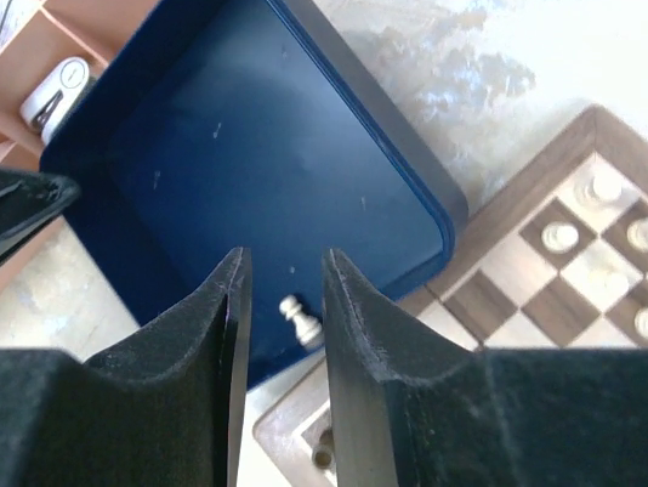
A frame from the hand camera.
The lateral move that lines the hand up with the chessboard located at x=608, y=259 is 6.9 inches right.
The lateral move that lines the hand up with the dark blue tray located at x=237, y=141 is 1.2 inches left.
The remaining forward travel before the fingers are even with the chessboard is 2.9 inches.
Along the tool axis, the dark blue tray sits beyond the tool tip by 5.8 inches.
